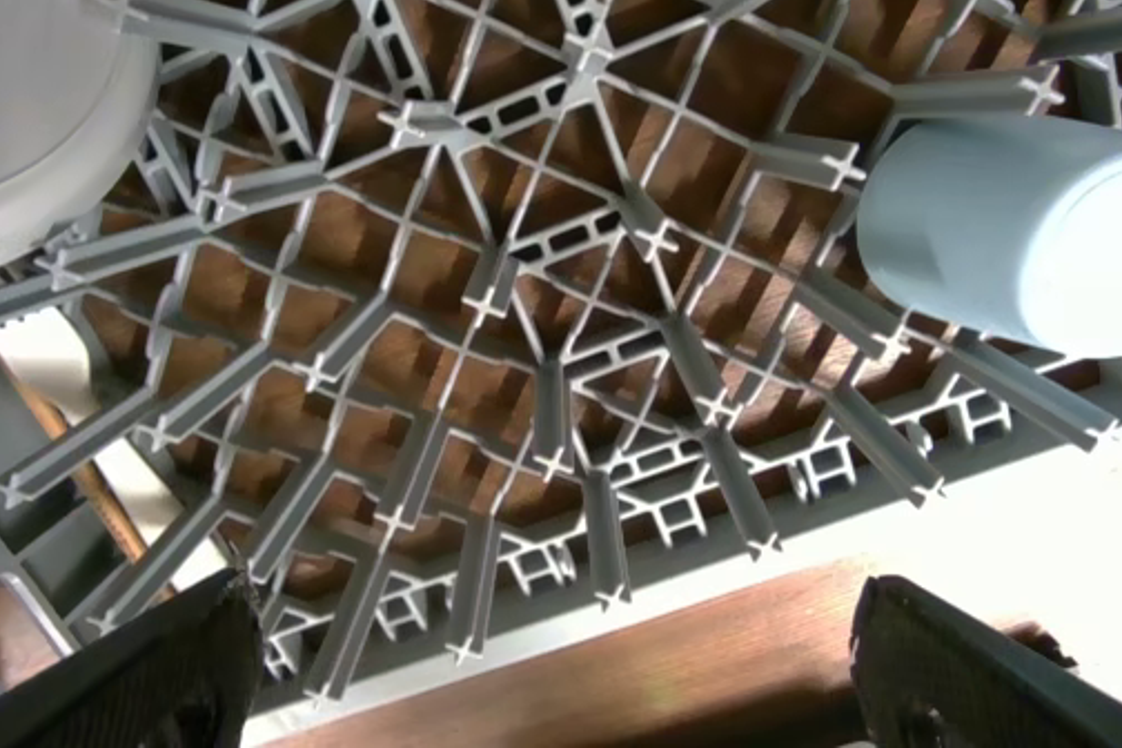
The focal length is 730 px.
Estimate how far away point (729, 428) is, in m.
0.30
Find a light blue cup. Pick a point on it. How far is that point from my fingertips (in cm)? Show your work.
Where the fingertips would meet: at (557, 611), depth ≈ 9.5 cm
Light blue cup: at (1047, 230), depth ≈ 18.4 cm
Ahead = object depth - fingertip depth = 18.4 - 9.5 = 8.9 cm
Right of the fingertips ≈ 12.5 cm
Down from the fingertips ≈ -6.4 cm
Straight-line distance = sqrt(ahead^2 + right^2 + down^2) = sqrt(8.9^2 + 12.5^2 + (-6.4)^2) = 16.6 cm
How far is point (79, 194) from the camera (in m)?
0.21
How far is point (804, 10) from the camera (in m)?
0.26
